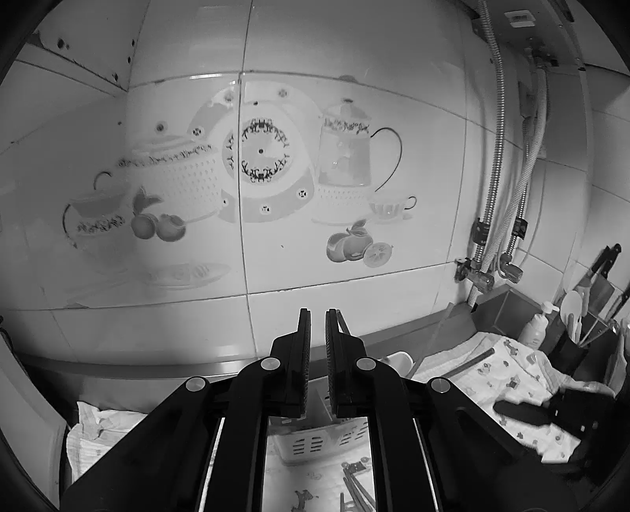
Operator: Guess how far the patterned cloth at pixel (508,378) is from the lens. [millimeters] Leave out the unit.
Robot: 357
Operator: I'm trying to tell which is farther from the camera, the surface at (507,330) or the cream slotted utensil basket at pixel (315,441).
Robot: surface at (507,330)
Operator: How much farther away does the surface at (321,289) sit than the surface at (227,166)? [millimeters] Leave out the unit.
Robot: 96
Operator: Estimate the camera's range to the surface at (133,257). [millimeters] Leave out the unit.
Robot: 214
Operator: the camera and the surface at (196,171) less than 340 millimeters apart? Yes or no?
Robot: yes
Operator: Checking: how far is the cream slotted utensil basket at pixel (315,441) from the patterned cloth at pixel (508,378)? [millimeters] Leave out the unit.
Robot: 449
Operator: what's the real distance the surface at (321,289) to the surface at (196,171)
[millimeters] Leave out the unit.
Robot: 206
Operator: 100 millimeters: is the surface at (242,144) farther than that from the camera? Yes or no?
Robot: yes
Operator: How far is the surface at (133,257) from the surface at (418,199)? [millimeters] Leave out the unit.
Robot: 368
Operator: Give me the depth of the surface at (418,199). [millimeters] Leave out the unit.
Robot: 312
